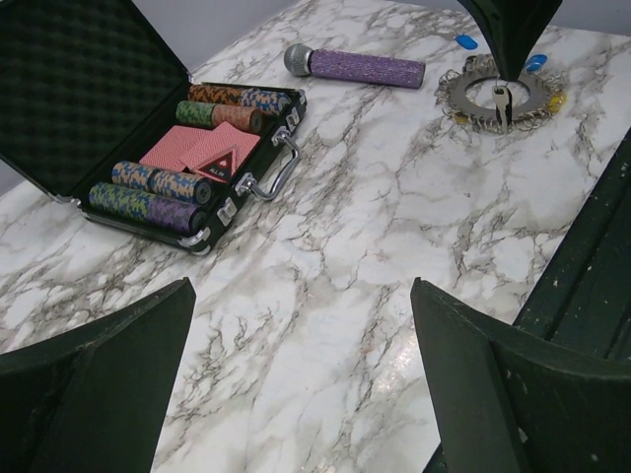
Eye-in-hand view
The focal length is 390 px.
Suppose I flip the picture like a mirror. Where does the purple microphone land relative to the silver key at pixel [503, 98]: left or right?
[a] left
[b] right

[b] right

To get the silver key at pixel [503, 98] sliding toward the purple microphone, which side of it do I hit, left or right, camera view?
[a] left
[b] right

[b] right

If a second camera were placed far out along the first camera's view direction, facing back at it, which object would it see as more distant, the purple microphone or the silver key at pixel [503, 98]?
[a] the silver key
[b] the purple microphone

[a] the silver key

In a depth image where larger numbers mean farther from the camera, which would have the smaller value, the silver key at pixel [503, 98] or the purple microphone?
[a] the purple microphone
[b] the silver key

[b] the silver key

